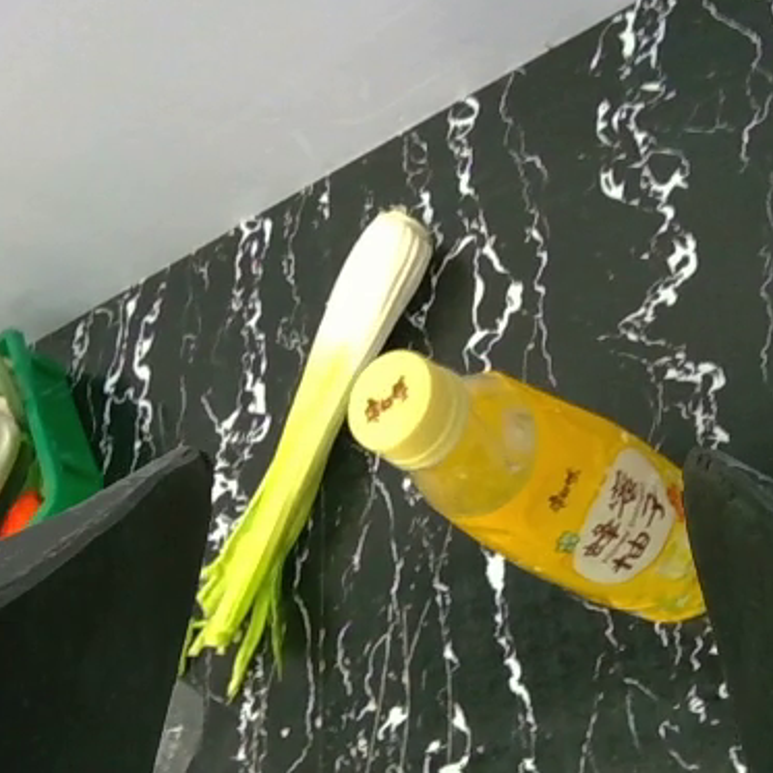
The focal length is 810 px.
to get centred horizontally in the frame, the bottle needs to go left.
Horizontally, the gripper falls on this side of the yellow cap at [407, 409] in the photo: right
